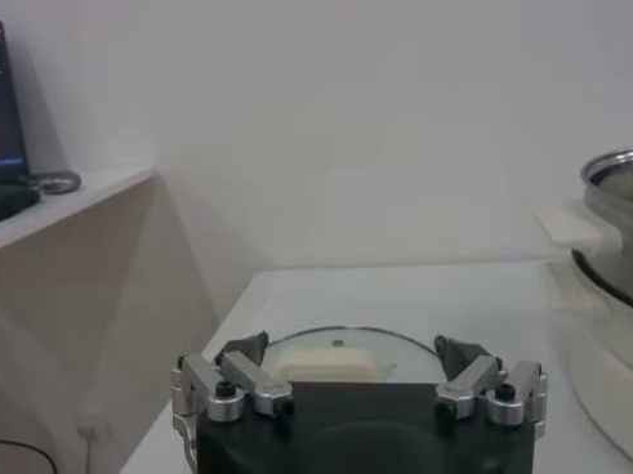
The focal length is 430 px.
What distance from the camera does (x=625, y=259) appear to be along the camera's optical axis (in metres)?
0.292

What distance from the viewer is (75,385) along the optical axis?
3.374 ft

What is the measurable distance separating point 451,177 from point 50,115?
71.4 cm

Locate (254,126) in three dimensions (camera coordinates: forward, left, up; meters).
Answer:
(0.708, 0.101, 0.182)

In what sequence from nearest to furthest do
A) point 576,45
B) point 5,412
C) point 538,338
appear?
1. point 538,338
2. point 576,45
3. point 5,412

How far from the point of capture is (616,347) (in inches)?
12.63

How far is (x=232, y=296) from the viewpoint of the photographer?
839 millimetres

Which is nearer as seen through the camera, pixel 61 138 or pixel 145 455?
pixel 145 455

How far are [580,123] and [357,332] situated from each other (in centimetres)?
44.7

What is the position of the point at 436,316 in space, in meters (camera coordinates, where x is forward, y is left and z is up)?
(0.572, -0.164, -0.108)

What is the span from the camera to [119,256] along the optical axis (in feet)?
2.831

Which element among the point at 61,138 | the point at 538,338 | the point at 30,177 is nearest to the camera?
the point at 538,338

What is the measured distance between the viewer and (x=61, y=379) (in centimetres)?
102.9

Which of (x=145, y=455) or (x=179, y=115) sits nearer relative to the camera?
(x=145, y=455)

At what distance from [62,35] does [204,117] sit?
0.896 feet

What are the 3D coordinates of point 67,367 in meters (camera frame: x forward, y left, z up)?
(1.009, 0.579, -0.305)

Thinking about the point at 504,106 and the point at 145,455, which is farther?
the point at 504,106

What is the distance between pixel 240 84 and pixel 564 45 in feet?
1.586

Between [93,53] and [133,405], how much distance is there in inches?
29.95

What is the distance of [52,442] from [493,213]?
3.993 feet

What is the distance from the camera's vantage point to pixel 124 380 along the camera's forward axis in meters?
0.986

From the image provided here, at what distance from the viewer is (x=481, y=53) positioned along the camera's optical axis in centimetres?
59.9

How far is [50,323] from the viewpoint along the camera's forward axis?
96.9 centimetres
